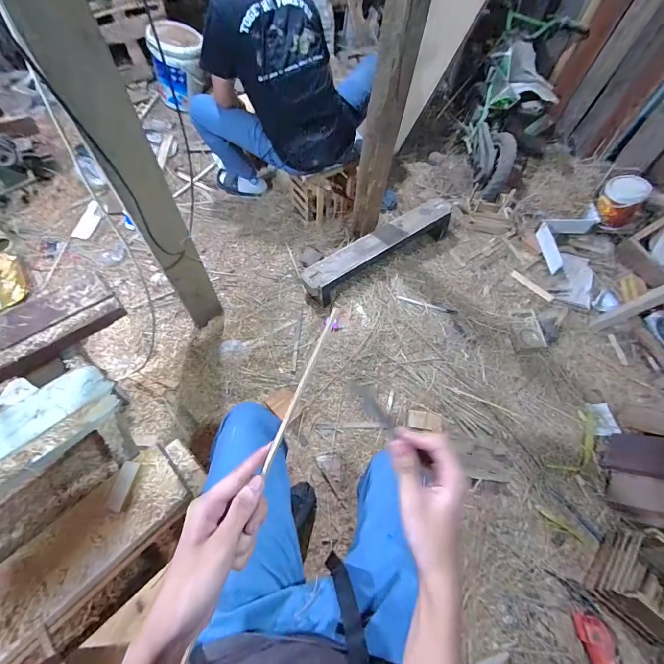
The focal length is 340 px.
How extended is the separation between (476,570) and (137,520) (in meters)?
0.962

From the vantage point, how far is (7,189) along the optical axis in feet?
5.256

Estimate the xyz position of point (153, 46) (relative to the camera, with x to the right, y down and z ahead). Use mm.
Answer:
(-1042, -1661, 1979)

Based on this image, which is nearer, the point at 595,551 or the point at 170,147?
the point at 595,551

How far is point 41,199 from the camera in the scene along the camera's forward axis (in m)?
1.729

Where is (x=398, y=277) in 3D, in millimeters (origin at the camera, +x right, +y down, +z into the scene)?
(314, -254, 1595)

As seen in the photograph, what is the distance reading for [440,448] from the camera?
0.331 metres

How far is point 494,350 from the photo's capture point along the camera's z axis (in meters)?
1.427

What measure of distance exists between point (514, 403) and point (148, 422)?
1.331 m

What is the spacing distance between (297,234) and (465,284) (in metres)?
0.868

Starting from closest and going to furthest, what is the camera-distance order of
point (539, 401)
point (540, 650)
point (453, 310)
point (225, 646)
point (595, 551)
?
point (225, 646) < point (540, 650) < point (595, 551) < point (539, 401) < point (453, 310)

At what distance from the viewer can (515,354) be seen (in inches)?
56.03

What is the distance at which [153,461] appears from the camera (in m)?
0.598

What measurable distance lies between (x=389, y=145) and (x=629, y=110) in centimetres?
155.5

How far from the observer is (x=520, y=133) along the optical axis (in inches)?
80.61

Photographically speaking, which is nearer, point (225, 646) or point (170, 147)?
point (225, 646)

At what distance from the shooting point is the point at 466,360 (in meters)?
1.381

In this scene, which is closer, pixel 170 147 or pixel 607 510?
pixel 607 510

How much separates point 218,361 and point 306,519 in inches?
24.92

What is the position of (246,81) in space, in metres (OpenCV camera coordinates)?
(-0.310, -0.911, 1.233)

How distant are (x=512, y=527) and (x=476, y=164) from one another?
1.741m

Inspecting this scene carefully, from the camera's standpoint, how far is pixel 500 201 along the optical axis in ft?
6.037

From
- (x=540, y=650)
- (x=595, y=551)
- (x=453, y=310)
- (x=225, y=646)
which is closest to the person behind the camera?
(x=225, y=646)
